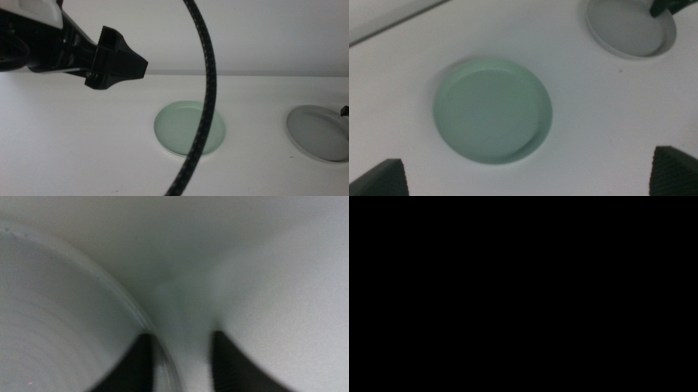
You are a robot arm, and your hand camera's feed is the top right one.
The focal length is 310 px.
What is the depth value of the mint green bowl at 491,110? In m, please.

0.502 m

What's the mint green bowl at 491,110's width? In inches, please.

7.4 in

